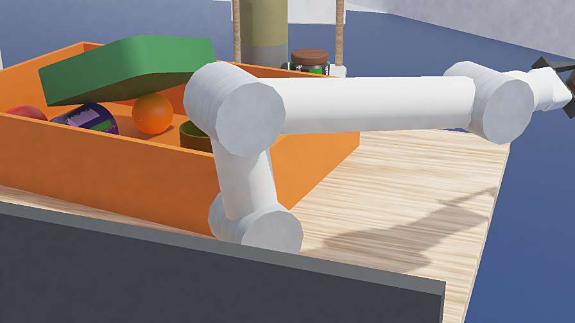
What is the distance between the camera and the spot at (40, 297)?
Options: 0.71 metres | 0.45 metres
0.71 metres
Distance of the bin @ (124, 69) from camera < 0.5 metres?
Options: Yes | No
No
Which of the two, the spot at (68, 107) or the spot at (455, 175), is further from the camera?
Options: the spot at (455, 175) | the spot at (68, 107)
the spot at (68, 107)
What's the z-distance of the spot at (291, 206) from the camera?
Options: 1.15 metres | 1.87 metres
1.15 metres
